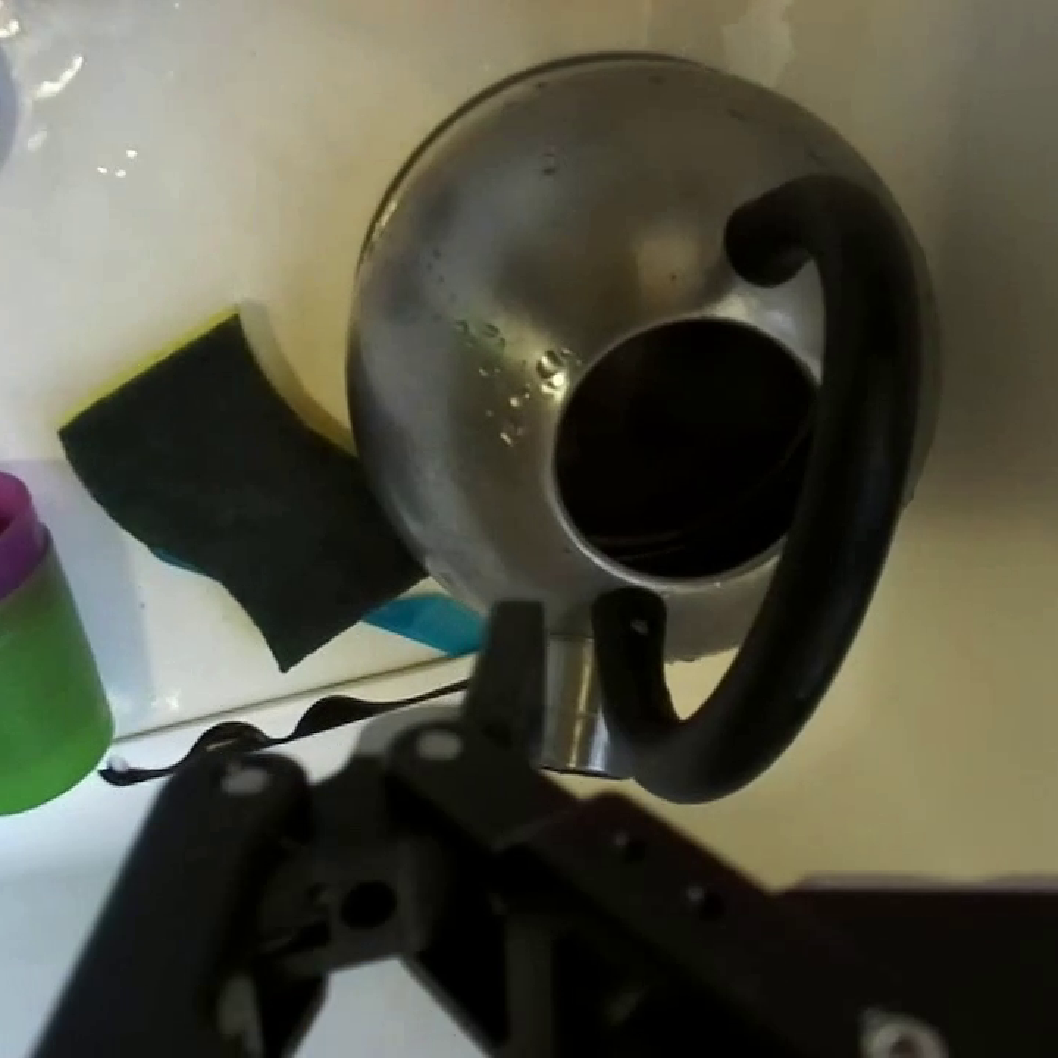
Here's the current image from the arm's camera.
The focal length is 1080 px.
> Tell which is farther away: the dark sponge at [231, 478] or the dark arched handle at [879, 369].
the dark sponge
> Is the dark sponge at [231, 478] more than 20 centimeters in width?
nope
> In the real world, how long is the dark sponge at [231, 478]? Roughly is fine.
It measures roughly 11 centimeters.
